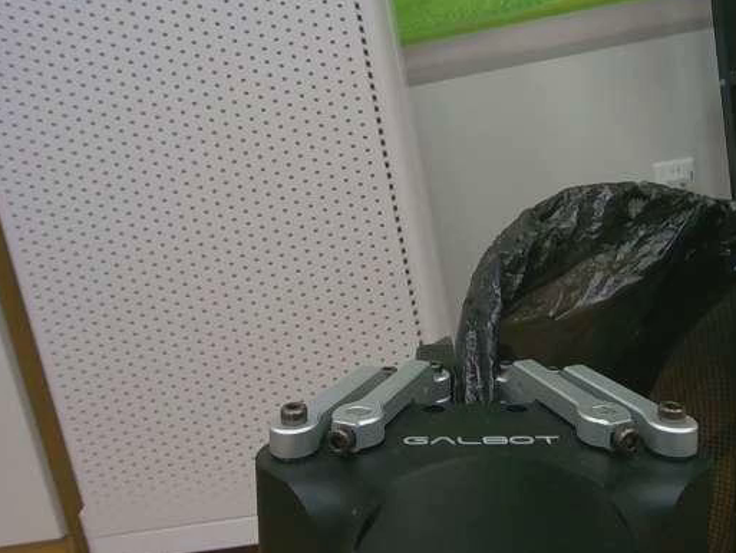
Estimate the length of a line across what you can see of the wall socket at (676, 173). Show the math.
Actual size ~ 8.1 cm
Edge pixels: (654, 173), (693, 173)
Size in the image = 693 - 654 = 39 px
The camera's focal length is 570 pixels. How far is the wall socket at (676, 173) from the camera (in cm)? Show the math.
Distance from the camera = focal length * actual size / size in the image = 570 * 8.1 / 39 = 118.4 cm
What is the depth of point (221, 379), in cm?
76.7
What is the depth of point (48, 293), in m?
0.76
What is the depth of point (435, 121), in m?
1.23
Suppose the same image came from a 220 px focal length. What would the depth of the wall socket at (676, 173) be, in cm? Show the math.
Distance from the camera = focal length * actual size / size in the image = 220 * 8.1 / 39 = 45.7 cm
